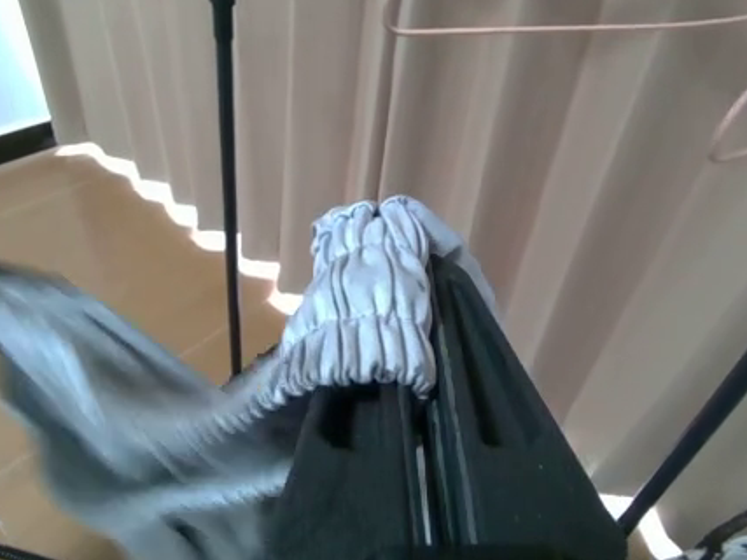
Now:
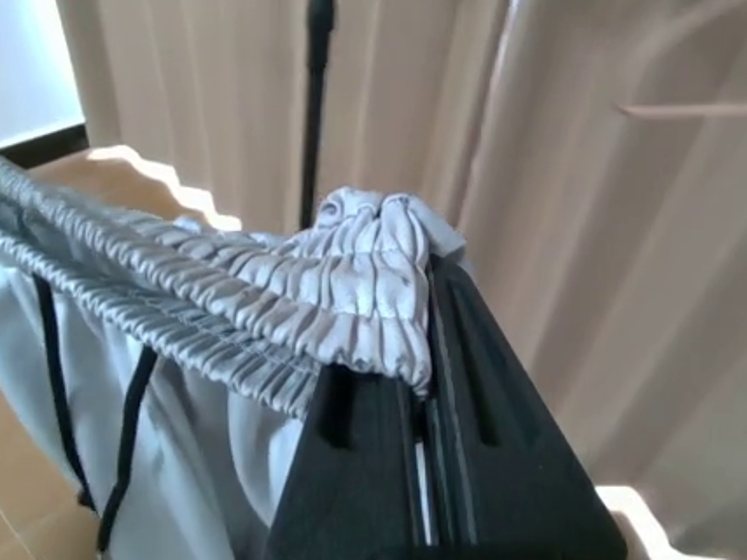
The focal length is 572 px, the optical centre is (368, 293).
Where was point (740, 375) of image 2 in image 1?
[634, 322]
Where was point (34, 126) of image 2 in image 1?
[2, 123]
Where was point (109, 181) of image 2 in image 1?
[76, 176]
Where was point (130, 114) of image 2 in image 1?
[93, 112]
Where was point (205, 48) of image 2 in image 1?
[150, 40]
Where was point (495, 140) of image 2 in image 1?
[401, 111]
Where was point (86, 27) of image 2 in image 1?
[47, 27]
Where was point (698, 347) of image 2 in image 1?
[595, 298]
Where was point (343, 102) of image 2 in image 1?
[273, 85]
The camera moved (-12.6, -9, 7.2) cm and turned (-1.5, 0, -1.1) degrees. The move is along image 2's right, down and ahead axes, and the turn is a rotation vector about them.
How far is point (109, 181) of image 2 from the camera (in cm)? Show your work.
In image 1: (76, 176)
Lens distortion: small
Without the rotation = (76, 176) rotated by (1.5, 0, 1.1) degrees = (77, 155)
Disparity in x = 77 - 109 = -32 px
Pixels from centre = 77 - 368 = -291 px
Depth = (focal length * move right - pixels from centre * move ahead) / disparity = (572 * (-12.6) - (-291) * 7.2) / (-32) = (-7207.2 - (-2095.2)) / (-32) = -5112 / (-32) = 159.8 cm
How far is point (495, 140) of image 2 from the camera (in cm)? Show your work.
In image 1: (401, 111)
Lens distortion: small
Without the rotation = (401, 111) rotated by (1.5, 0, 1.1) degrees = (405, 95)
Disparity in x = 405 - 495 = -90 px
Pixels from centre = 405 - 368 = 37 px
Depth = (focal length * move right - pixels from centre * move ahead) / disparity = (572 * (-12.6) - 37 * 7.2) / (-90) = (-7207.2 - 266.4) / (-90) = -7473.6 / (-90) = 83.0 cm
